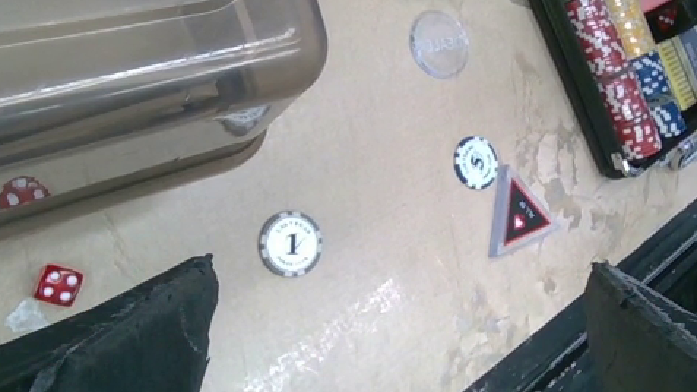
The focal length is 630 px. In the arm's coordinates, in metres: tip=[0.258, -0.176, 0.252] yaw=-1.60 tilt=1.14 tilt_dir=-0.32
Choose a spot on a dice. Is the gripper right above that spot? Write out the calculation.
Dice: pixel (57, 284)
Going straight down, the gripper lands at: (179, 290)
Offset right in the image ≈ -0.060 m
Offset up in the image ≈ 0.001 m
Image right, in the arm's axes = (cos(yaw), sin(yaw)) = (cos(-1.60), sin(-1.60)) = (-0.029, -1.000)
Image up, in the arm's axes = (-sin(yaw), cos(yaw)) = (1.000, -0.029)
Move = offset right × image right + offset up × image up = -0.060 × (-0.029, -1.000) + 0.001 × (1.000, -0.029) = (0.003, 0.060) m
New position = tip + move = (0.258, -0.176) + (0.003, 0.060) = (0.261, -0.116) m
Distance to move = √(0.003² + 0.060²) = 0.060 m
Lined up (within 0.02 m)? 0.060 ≥ 0.02, so no
